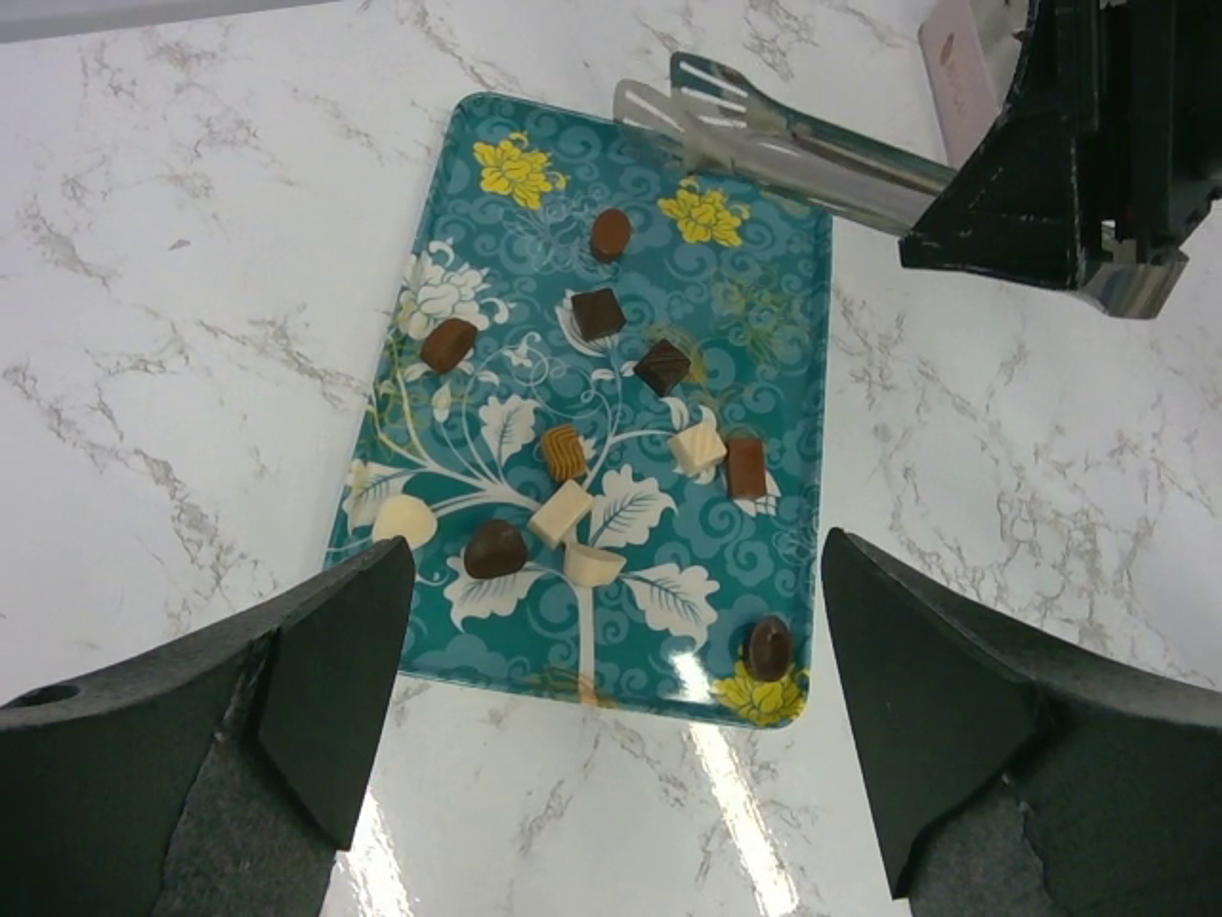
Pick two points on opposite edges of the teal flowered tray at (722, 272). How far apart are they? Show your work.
Actual size ≈ 26.8 cm
Edge pixels: (379, 370), (820, 451)
Size in pixels = √((820 − 379)² + (451 − 370)²) = 448 px
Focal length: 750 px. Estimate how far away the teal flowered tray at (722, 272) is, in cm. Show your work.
Depth = focal length × actual size ÷ size in pixels = 750 × 26.8 ÷ 448 = 44.9 cm
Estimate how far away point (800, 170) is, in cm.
33.4
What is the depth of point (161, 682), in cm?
7.7
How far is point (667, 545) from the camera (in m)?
0.431
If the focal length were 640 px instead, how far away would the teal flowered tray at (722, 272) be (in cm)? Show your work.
Depth = focal length × actual size ÷ size in pixels = 640 × 26.8 ÷ 448 = 38.3 cm
